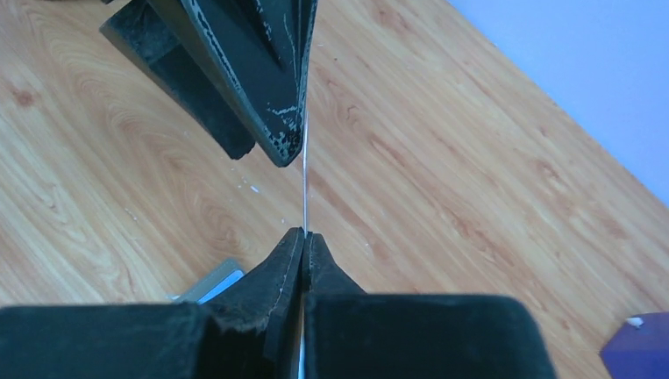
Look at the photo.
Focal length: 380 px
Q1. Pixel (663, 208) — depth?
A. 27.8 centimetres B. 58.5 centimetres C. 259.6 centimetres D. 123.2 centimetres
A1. B

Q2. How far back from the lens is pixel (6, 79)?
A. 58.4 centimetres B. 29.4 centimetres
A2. B

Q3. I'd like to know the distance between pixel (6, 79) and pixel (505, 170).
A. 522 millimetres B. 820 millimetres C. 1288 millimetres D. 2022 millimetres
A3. A

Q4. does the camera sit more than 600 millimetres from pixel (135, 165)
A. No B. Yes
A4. A

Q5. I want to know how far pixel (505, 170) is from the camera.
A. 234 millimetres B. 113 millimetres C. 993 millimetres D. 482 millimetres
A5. D

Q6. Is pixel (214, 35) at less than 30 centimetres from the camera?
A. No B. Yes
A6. B

